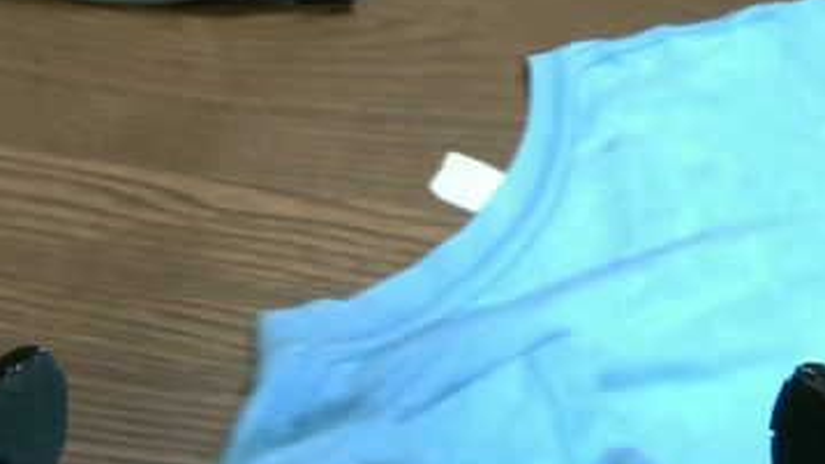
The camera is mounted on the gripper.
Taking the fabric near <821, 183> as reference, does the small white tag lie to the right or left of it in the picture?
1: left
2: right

1: left

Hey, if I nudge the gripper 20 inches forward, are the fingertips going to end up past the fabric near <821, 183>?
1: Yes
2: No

1: Yes

